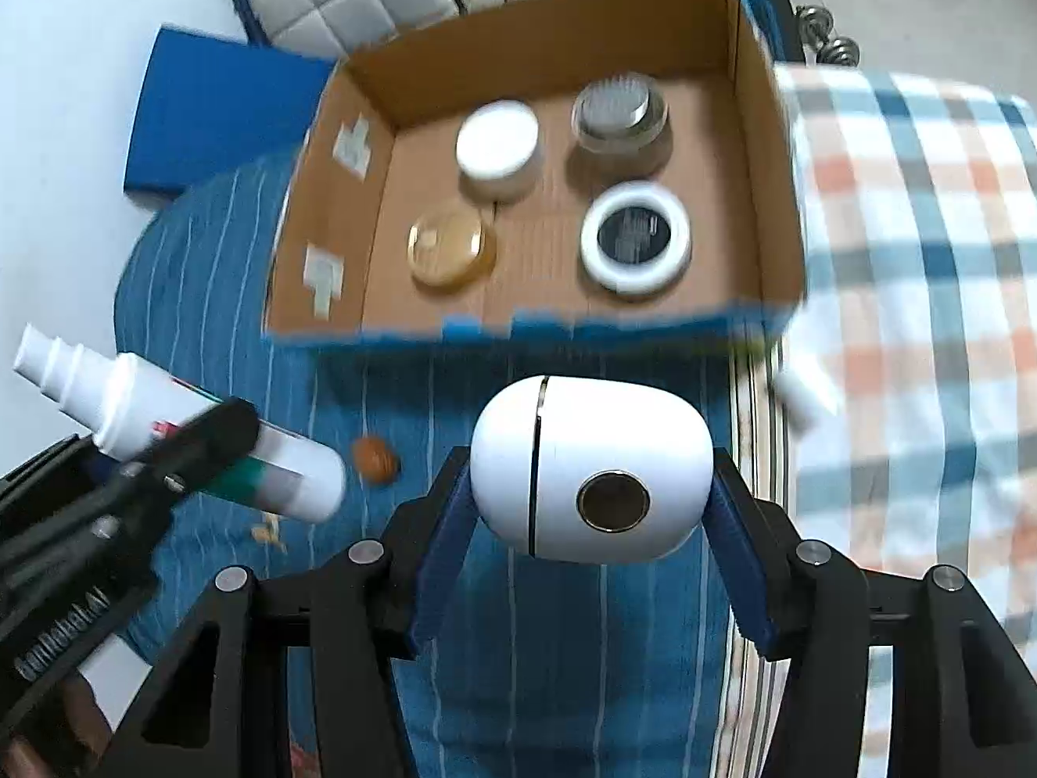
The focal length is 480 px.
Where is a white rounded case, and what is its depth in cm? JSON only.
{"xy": [592, 468], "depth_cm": 9.8}
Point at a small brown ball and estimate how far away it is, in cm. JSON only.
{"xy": [374, 458], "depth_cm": 32.9}
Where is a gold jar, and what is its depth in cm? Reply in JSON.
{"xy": [447, 245], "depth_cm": 33.7}
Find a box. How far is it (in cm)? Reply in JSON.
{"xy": [764, 140], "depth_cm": 26.2}
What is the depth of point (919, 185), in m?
0.291
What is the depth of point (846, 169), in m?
0.307
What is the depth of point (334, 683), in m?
0.045
